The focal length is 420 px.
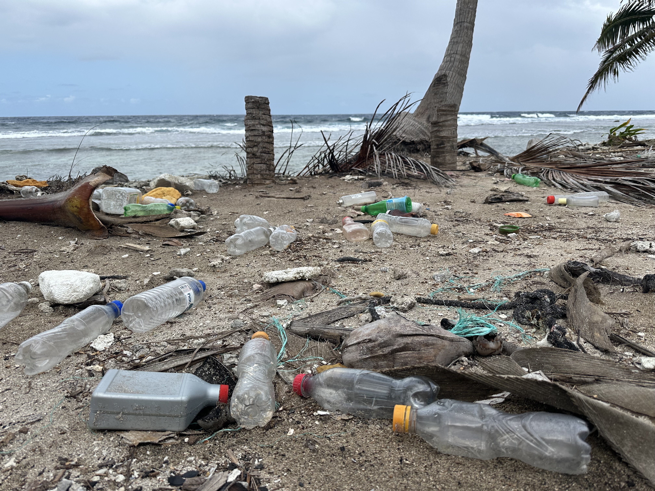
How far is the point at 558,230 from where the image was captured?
3273mm

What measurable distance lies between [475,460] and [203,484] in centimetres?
74

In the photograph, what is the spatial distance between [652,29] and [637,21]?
364 millimetres

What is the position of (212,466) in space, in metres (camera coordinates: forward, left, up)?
(1.17, 0.32, -0.62)

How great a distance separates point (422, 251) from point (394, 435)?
1756 millimetres

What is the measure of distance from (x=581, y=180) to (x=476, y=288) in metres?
3.35

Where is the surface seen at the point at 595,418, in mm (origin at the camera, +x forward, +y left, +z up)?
(1080, -694, -448)

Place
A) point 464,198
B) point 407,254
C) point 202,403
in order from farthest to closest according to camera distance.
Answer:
1. point 464,198
2. point 407,254
3. point 202,403

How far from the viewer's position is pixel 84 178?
135 inches

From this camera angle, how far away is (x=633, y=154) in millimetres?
6641

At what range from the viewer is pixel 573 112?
43.6 meters

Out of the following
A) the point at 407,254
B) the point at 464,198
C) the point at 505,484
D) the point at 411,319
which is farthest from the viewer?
the point at 464,198

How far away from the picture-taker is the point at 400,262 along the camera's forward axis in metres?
2.67

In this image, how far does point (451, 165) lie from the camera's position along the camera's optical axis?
18.9ft

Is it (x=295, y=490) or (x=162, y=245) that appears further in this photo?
(x=162, y=245)

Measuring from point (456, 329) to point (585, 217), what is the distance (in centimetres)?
264

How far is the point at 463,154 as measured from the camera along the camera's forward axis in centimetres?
781

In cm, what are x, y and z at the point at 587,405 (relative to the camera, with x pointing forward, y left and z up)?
(108, -68, -42)

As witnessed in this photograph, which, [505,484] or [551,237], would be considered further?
[551,237]

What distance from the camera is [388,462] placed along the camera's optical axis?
117 cm

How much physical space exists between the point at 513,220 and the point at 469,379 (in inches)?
106

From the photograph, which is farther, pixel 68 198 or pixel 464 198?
pixel 464 198

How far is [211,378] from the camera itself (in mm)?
1490
